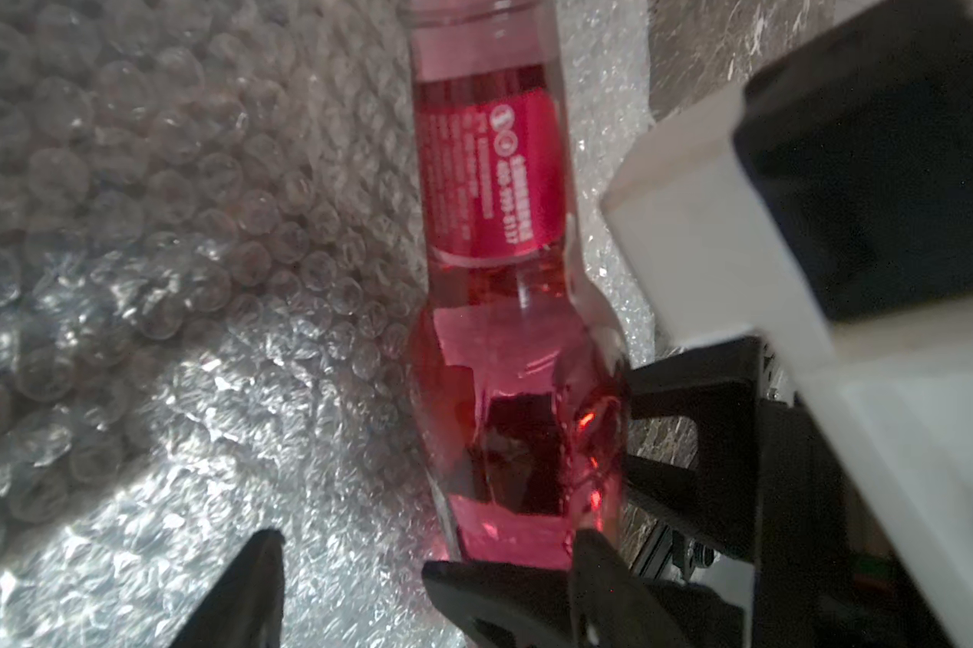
how much do we translate the arm in the plane normal to the approach direction to target the bubble wrap sheet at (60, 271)
I need it in centimetres. Round it. Return JSON. Use signs: + is right and down.
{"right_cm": -6, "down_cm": -5}
How far is the bottle from my fingertips? I need it in centimetres. Round it. Return JSON.
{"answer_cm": 3}
How far to go forward till I'm level with the bubble wrap sheet? I need it in centimetres. Round it. Return JSON.
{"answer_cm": 2}
